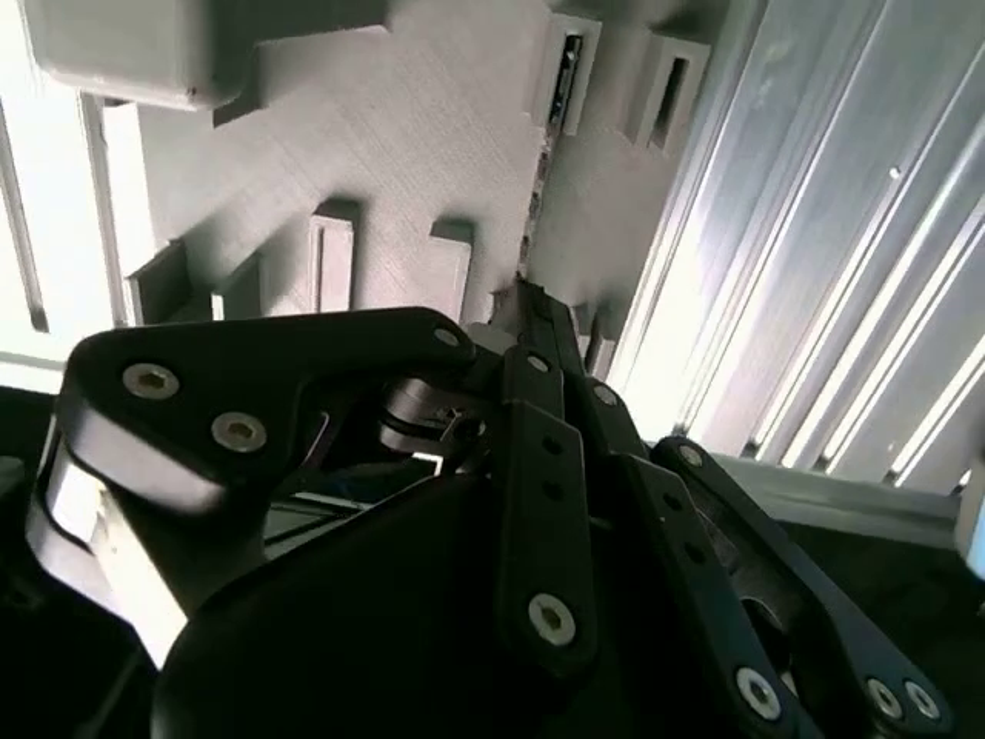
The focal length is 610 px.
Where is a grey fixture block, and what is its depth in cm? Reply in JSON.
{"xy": [333, 227], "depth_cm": 24.0}
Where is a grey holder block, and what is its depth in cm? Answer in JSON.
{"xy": [674, 62], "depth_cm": 20.0}
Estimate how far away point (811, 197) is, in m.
0.24
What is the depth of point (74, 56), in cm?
9.4
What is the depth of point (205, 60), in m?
0.10
